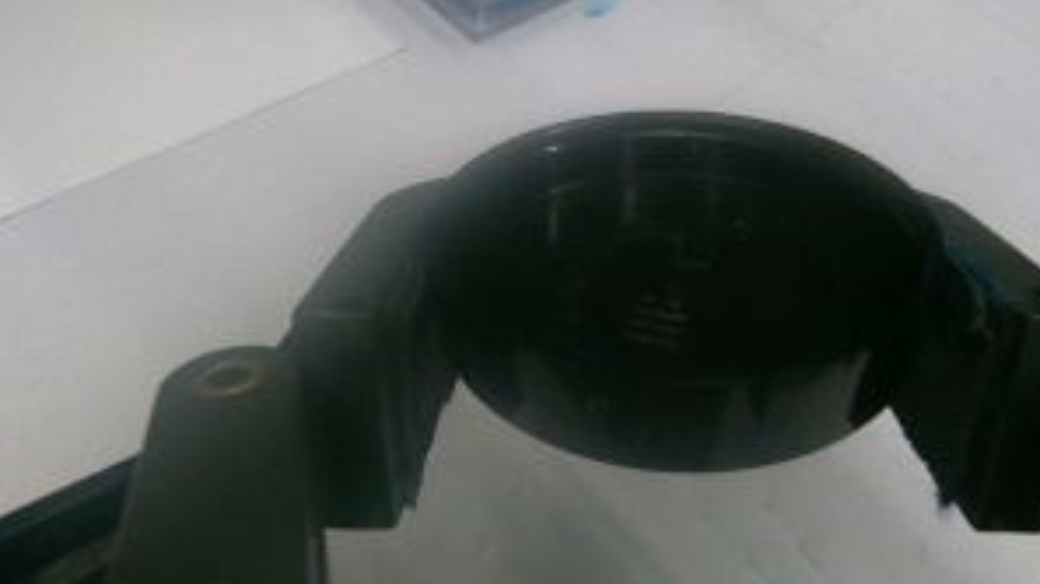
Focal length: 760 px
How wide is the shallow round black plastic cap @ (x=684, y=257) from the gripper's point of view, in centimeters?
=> About 5.5 cm
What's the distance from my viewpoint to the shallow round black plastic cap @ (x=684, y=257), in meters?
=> About 0.112 m
